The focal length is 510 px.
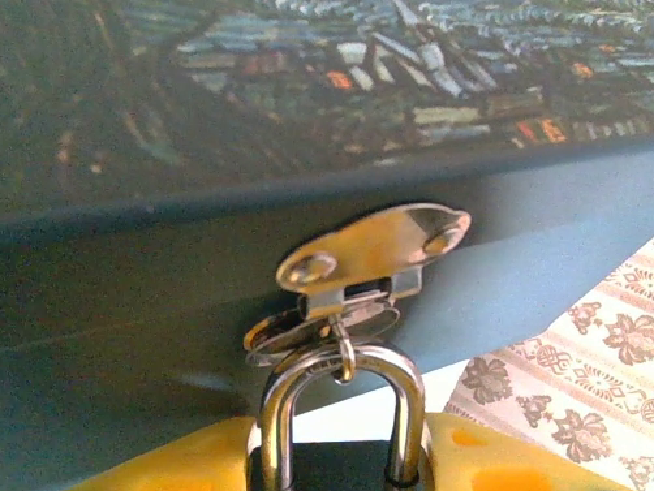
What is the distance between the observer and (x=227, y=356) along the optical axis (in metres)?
0.075

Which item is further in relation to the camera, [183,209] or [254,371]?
[254,371]

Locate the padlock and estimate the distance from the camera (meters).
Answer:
[330, 483], 0.073 meters

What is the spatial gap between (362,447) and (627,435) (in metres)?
0.682

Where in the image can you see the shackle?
[343, 391]

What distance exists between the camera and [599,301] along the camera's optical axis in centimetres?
66.8

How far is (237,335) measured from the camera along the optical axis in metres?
0.072

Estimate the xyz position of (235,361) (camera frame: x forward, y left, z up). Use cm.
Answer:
(7.7, 1.4, -1.8)

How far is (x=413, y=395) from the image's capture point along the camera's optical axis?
0.246ft

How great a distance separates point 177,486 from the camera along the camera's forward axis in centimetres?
6.7

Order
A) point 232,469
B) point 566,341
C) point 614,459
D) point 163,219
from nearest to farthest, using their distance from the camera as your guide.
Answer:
1. point 163,219
2. point 232,469
3. point 614,459
4. point 566,341

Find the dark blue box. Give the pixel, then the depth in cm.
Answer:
[102,321], 5.2 cm

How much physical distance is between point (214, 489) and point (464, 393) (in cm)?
72.0

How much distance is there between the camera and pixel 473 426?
0.262ft

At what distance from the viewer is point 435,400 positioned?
638mm

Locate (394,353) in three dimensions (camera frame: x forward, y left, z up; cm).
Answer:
(7.4, -1.0, -1.6)

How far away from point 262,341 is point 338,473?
0.074 feet

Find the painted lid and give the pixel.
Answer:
(298, 47)

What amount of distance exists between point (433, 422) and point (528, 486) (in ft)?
0.060

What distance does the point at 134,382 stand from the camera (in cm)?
7.1

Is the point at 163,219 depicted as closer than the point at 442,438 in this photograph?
Yes

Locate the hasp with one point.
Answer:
(374, 249)
